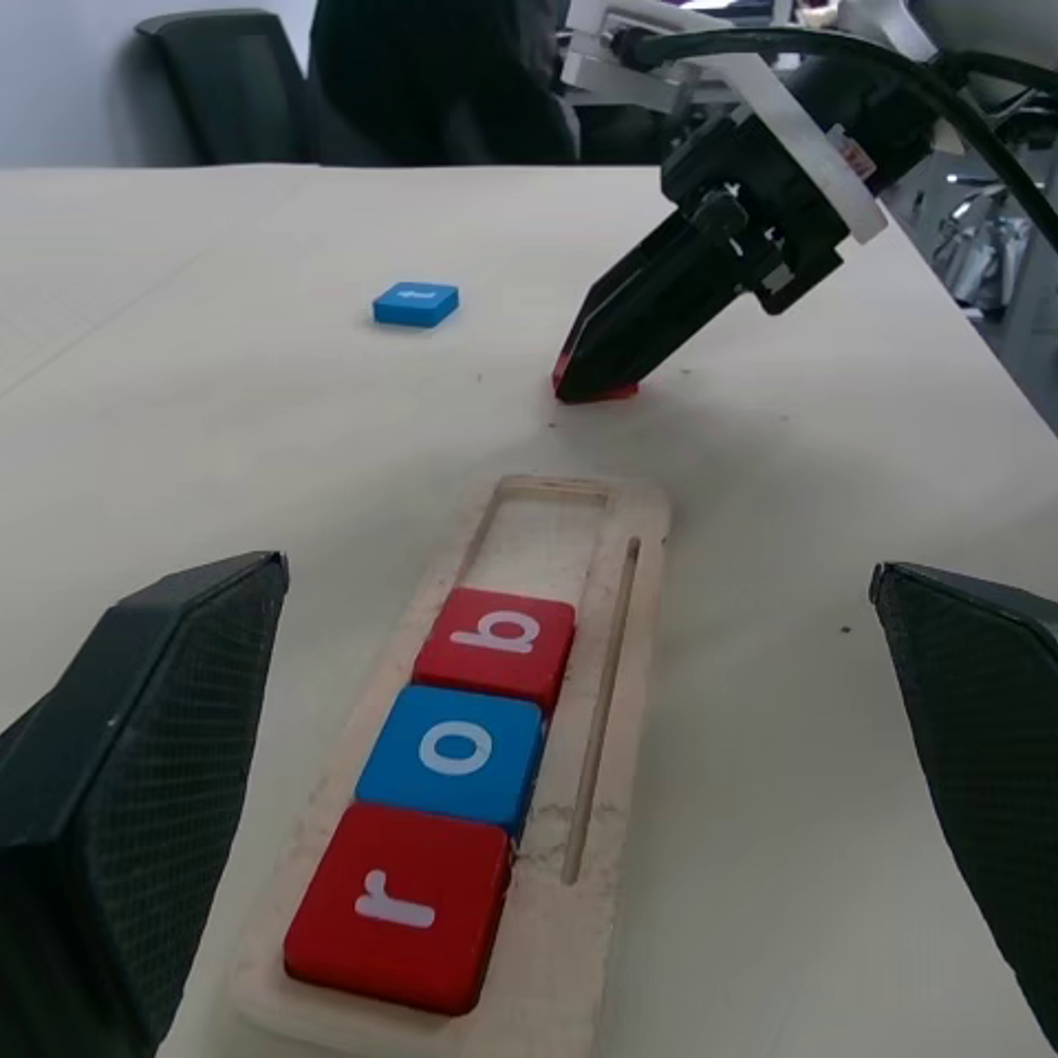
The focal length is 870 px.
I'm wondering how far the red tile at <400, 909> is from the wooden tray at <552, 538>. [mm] 119 mm
